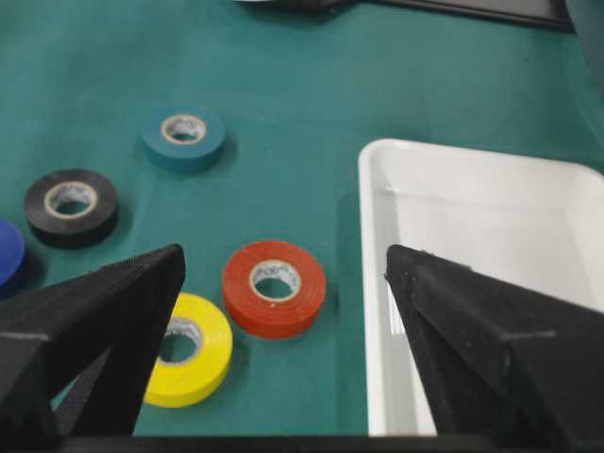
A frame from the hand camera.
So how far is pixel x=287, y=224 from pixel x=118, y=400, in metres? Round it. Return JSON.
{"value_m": 0.36}
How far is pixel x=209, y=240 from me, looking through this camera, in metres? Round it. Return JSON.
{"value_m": 0.46}
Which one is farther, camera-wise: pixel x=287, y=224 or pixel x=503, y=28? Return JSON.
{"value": "pixel x=503, y=28"}
